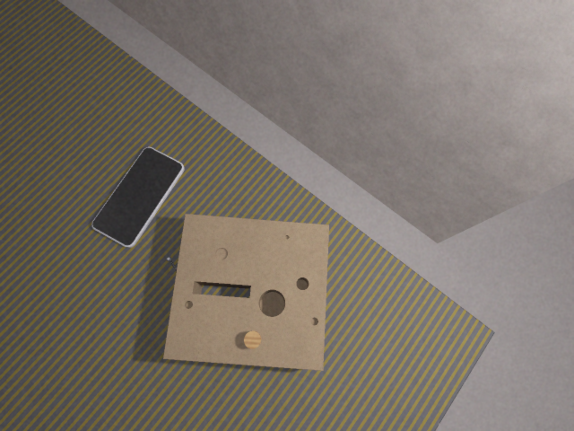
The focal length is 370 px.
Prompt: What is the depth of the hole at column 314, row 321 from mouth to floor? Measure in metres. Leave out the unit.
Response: 0.006

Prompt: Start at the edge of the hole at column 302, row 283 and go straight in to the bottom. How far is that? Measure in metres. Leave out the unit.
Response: 0.026

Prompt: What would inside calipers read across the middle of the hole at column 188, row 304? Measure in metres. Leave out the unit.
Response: 0.010

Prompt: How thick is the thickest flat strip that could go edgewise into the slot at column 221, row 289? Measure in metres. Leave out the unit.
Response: 0.016

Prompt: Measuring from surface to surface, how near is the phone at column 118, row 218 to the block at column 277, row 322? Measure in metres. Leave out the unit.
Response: 0.057

